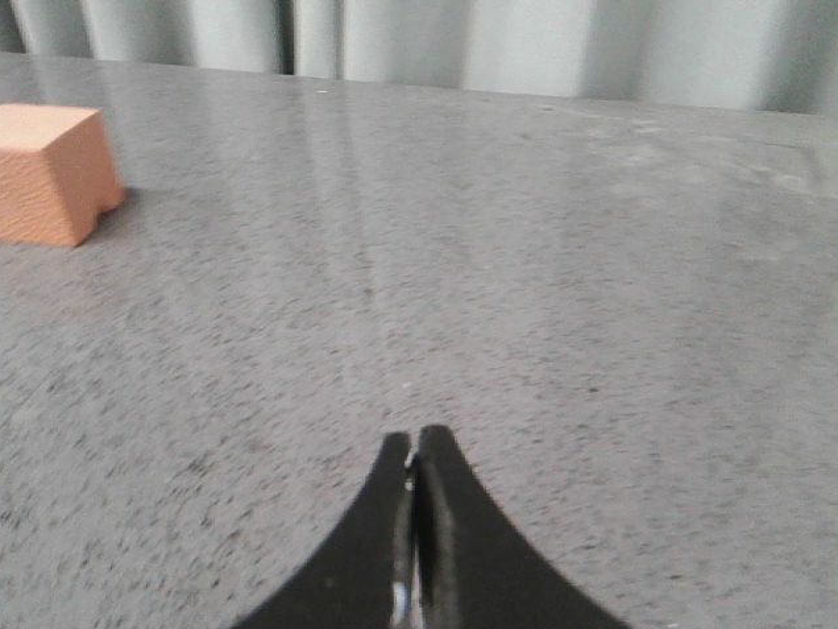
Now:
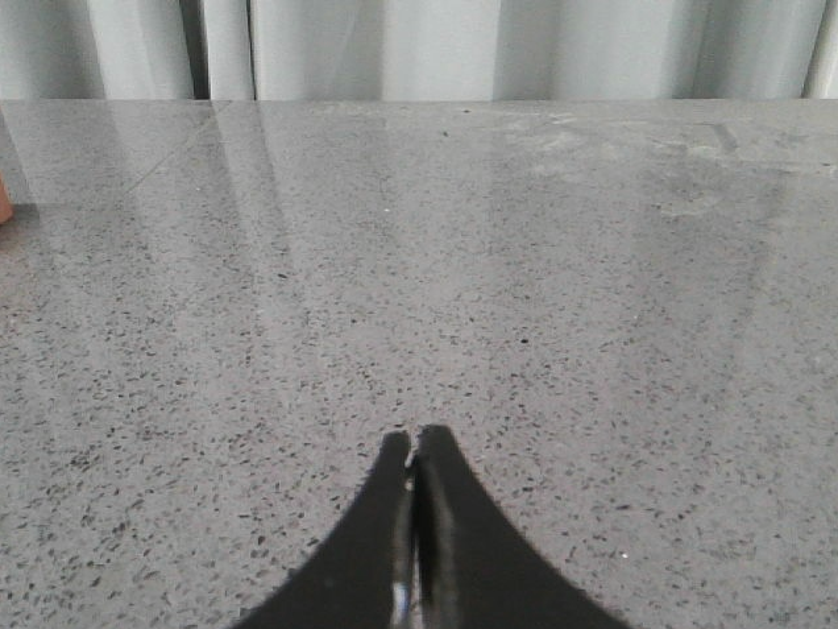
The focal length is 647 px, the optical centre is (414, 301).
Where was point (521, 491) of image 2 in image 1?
[580, 548]
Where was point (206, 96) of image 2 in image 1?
[292, 72]
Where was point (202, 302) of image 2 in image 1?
[297, 314]
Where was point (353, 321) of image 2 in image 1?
[431, 349]
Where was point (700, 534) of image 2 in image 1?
[739, 612]
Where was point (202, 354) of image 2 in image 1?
[297, 369]
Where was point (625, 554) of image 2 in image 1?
[669, 623]
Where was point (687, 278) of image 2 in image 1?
[755, 335]
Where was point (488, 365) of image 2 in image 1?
[556, 412]
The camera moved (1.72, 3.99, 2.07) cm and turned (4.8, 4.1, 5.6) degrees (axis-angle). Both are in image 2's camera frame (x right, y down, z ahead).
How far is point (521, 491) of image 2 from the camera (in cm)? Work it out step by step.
Same point in image 1: (580, 548)
Lens distortion: small
With the camera's turn undone = (580, 548) rotated by (-4.8, -4.1, -5.6) degrees = (563, 592)
Shift in y = 592 − 491 = 101 px
Pixels from centre = 592 − 301 = 291 px
Depth = (focal length × move down − pixels from centre × move ahead) / shift = (647 × 3.99 − 291 × 2.07) / 101 = (2581.53 − 602.37) / 101 = 1979.16 / 101 = 19.6 cm
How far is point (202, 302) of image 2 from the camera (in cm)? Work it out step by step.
Same point in image 1: (297, 314)
Lens distortion: small
With the camera's turn undone = (297, 314) rotated by (-4.8, -4.1, -5.6) degrees = (252, 383)
Shift in y = 383 − 302 = 81 px
Pixels from centre = 383 − 301 = 82 px
Depth = (focal length × move down − pixels from centre × move ahead) / shift = (647 × 3.99 − 82 × 2.07) / 81 = (2581.53 − 169.74) / 81 = 2411.79 / 81 = 29.8 cm
